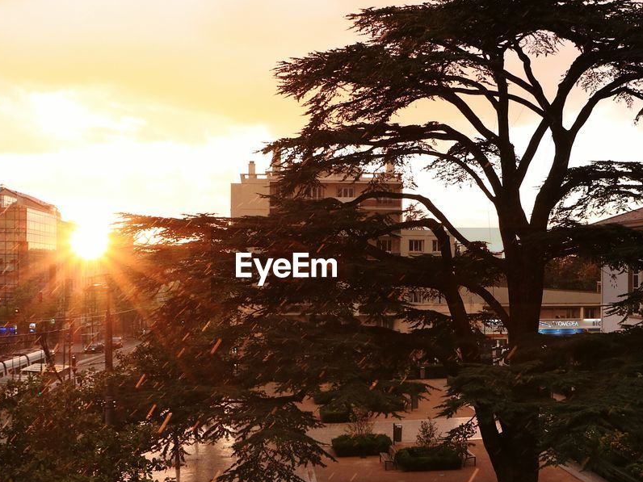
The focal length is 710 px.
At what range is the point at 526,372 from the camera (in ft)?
49.2

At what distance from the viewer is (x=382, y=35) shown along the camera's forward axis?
58.9 feet

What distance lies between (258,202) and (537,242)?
5889cm

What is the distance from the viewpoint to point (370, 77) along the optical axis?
52.1ft

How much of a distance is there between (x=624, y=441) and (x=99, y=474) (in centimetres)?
1887

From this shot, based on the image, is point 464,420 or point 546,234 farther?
point 464,420

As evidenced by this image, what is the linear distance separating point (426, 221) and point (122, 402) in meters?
8.63

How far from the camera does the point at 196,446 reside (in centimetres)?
3104

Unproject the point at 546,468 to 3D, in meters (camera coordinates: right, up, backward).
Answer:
(8.35, -8.46, -25.59)

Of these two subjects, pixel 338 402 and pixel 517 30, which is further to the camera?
pixel 517 30

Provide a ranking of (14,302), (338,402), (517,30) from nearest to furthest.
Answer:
(338,402)
(517,30)
(14,302)

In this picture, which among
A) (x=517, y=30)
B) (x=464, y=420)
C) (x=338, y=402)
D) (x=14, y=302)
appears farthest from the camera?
(x=14, y=302)

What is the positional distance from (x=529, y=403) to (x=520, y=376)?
662 mm

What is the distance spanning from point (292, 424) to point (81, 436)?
12.9 feet

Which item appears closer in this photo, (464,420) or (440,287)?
(440,287)

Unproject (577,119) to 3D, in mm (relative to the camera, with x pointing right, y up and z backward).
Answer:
(6733, 3189, -18387)

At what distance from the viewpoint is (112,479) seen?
40.0ft

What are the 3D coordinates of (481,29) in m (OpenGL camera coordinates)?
(3.76, 4.95, -16.55)

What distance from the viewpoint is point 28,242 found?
80.2 meters

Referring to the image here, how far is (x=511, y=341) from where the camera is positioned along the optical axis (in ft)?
59.0

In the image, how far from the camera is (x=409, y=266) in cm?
1740

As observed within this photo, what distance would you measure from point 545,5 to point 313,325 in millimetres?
9018

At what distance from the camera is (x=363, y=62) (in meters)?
16.2
